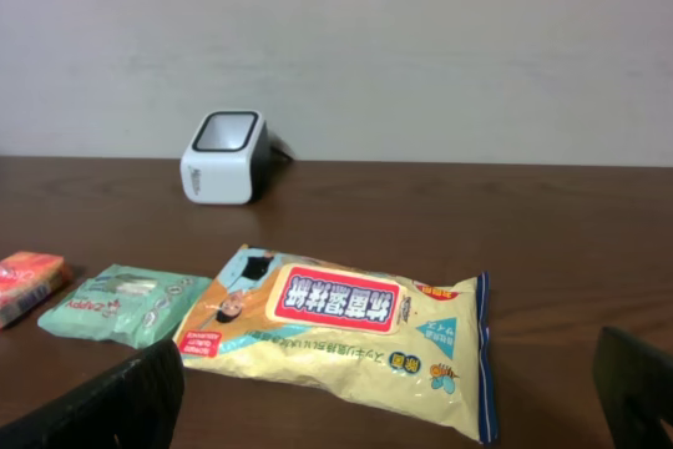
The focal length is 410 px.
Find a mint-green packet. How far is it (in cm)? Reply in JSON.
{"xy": [127, 306], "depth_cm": 30.4}
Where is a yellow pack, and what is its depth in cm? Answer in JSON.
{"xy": [299, 319], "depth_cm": 27.1}
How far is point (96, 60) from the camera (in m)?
0.562
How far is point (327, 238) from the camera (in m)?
0.430
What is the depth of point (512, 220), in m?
0.450
